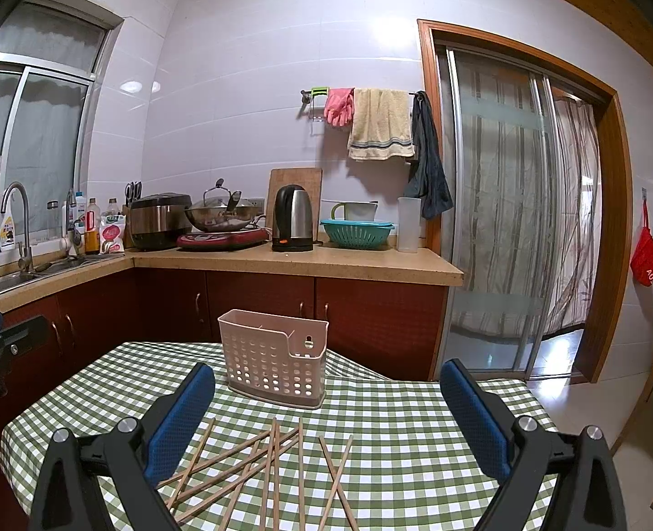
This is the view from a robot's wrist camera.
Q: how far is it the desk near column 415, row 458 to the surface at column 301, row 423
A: 18.2 centimetres
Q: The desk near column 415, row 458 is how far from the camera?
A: 31.2 centimetres
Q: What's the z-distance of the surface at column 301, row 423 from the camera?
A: 38.1 centimetres
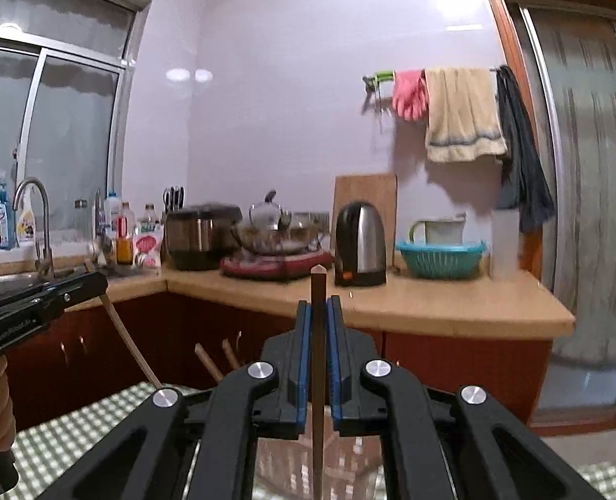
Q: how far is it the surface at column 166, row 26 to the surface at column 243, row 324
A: 177.4 centimetres
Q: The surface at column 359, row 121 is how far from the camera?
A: 117.2 centimetres
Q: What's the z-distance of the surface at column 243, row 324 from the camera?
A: 81.2 centimetres
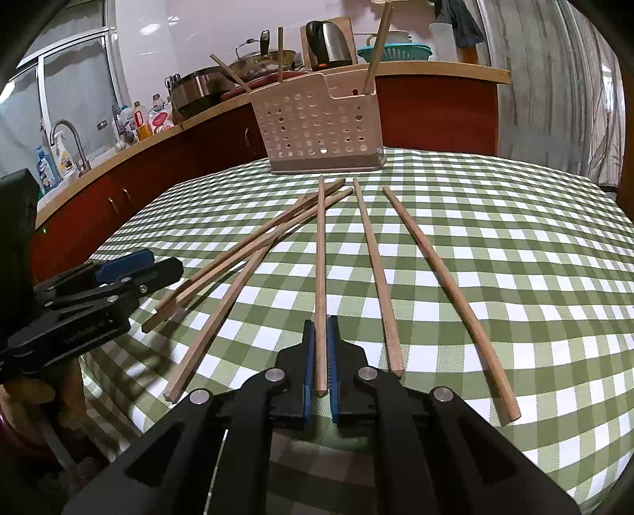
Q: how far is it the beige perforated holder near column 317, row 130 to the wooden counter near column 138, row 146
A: 74.1 centimetres
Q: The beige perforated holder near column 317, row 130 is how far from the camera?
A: 29.3 centimetres
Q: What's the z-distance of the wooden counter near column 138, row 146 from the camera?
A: 59.9 centimetres
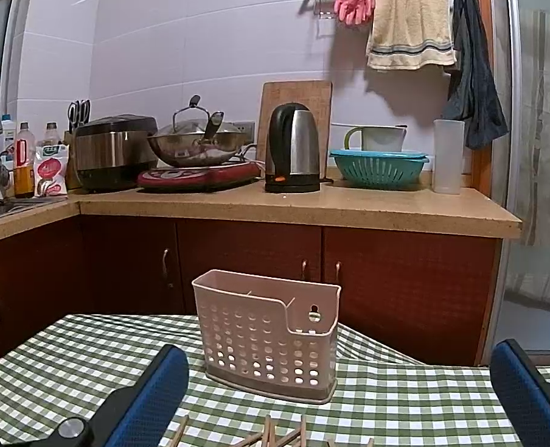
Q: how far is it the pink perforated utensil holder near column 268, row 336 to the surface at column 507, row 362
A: 36.7 centimetres
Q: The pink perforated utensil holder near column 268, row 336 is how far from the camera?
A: 43.4 centimetres
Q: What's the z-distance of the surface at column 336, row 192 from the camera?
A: 96.1 centimetres
